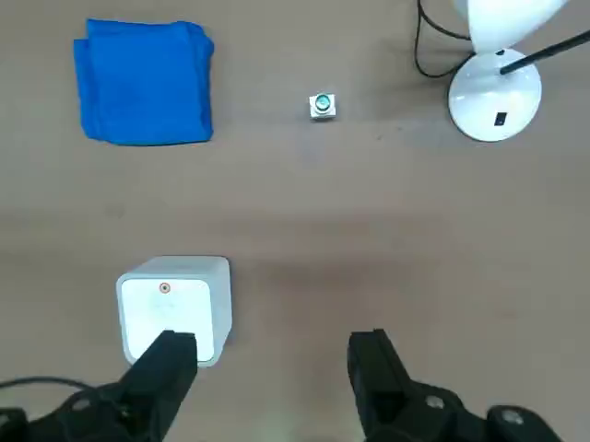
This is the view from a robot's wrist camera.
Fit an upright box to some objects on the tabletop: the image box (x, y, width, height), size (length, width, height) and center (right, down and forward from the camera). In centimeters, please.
- small silver cube: [309, 93, 27, 27]; [3.8, 3.2, 7.1]; [4.1, -17.1, 54.0] cm
- white plastic box: [116, 256, 116, 110]; [15.0, 14.4, 12.3]; [-18.2, 13.4, 58.2] cm
- blue folded cloth: [74, 19, 140, 126]; [21.6, 18.1, 3.4]; [-23.9, -21.5, 56.5] cm

